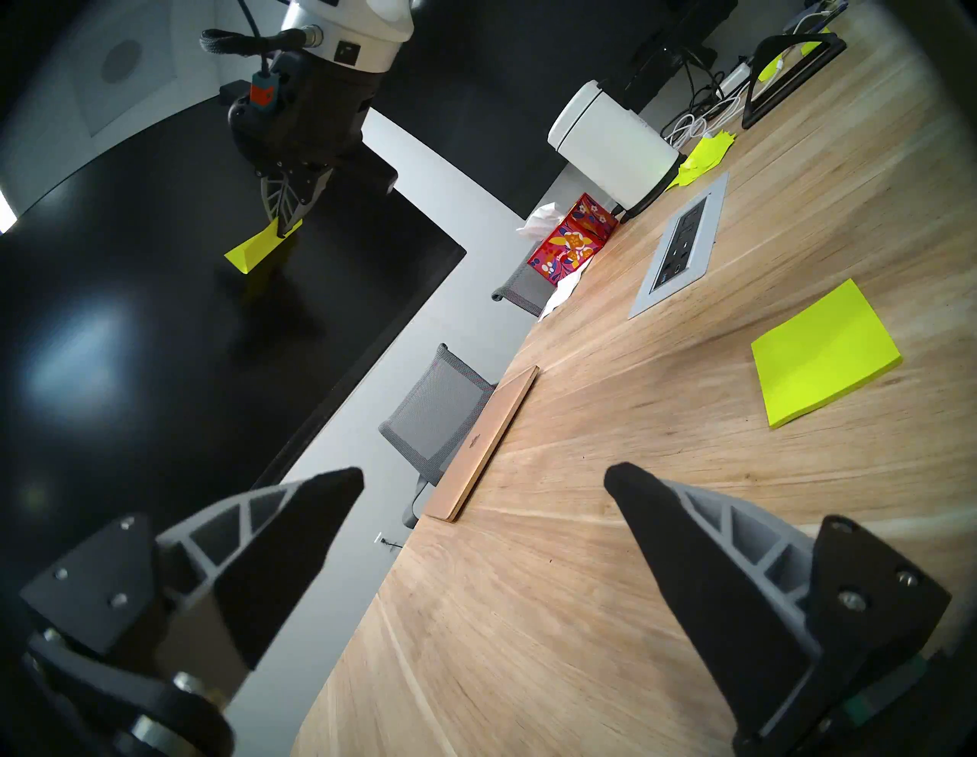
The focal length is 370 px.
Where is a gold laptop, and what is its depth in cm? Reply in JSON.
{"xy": [456, 485], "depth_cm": 60.8}
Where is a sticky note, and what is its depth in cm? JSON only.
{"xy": [836, 345], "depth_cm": 17.4}
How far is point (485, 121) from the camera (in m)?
1.228
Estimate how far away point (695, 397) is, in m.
0.265
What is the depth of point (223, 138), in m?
0.344
